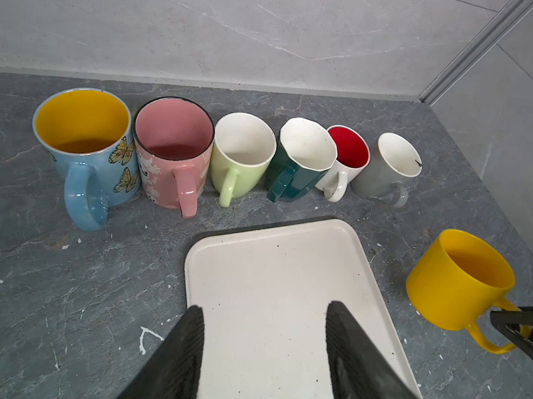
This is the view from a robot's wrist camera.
Turned upside down, would this picture show the dark teal mug at pixel x=318, y=155 on the gripper's right? Format: JSON
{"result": "no"}
Which direction, right or left from the camera's perspective, does the white mug at pixel x=354, y=152 travel if someone pushes it directly away from the yellow mug at pixel x=460, y=281? Format: JSON
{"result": "left"}
Rotate the picture 90 degrees clockwise: which edge, top or bottom, is the white mug at pixel x=354, y=152 now closer to? Format: JSON
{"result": "bottom"}
Starting at the camera, which would the arm touch after the shorter straight move, the white mug at pixel x=354, y=152 or the yellow mug at pixel x=460, y=281? Format: JSON
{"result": "the yellow mug"}
If this photo were rotated 90 degrees counterclockwise, would the yellow mug at pixel x=460, y=281 be above or below the pale green mug at pixel x=245, y=142? Format: JSON
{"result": "above"}
